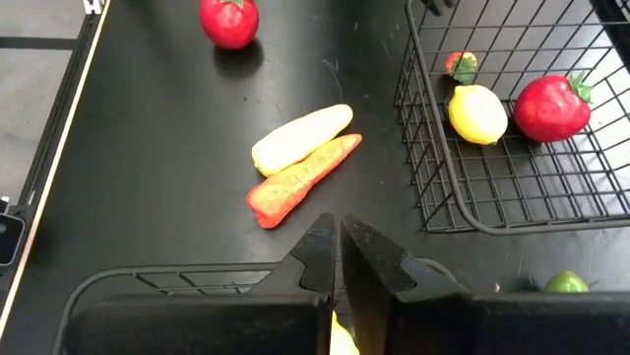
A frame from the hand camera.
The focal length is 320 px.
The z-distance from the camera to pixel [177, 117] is 0.365 meters.
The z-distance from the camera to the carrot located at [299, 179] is 0.306 meters.
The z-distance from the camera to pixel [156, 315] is 0.034 meters.
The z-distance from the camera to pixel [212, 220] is 0.319 meters.
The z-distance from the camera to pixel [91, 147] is 0.347 meters.
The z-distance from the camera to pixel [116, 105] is 0.370 meters.
